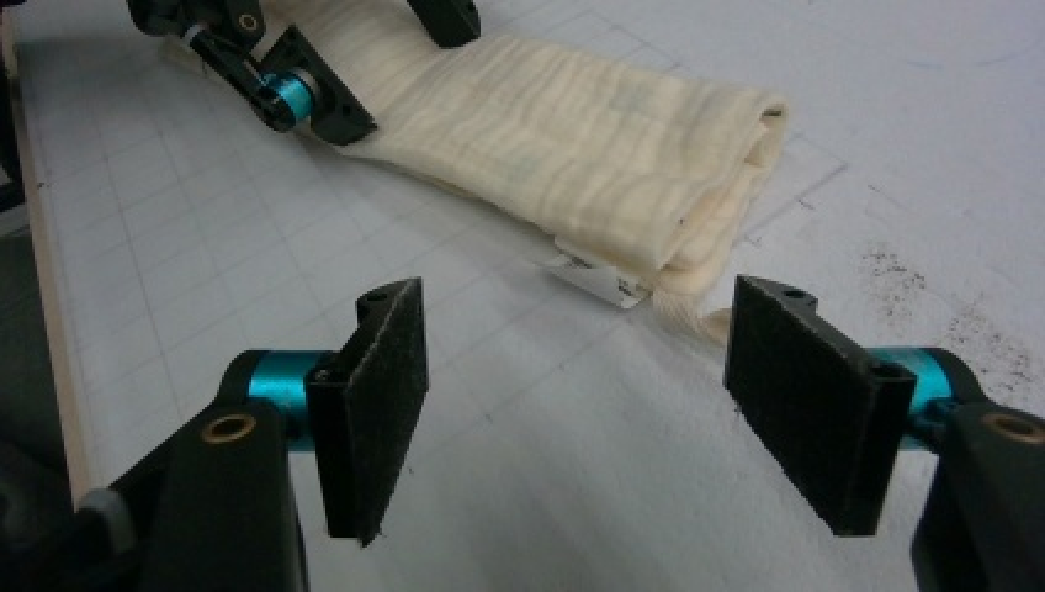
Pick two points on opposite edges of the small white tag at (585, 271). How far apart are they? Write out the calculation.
True size ≈ 3.0 cm
Endpoints: (555, 256), (641, 299)
Apparent size = √((641 − 555)² + (299 − 256)²) = 96 px
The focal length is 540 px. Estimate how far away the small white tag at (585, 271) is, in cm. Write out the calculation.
Distance from the camera = focal length × true size ÷ apparent size = 540 × 3.0 ÷ 96 = 16.9 cm
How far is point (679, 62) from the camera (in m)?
0.216
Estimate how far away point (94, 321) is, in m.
0.176
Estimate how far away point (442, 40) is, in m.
0.224
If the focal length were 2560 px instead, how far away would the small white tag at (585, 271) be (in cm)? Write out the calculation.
Distance from the camera = focal length × true size ÷ apparent size = 2560 × 3.0 ÷ 96 = 80.0 cm
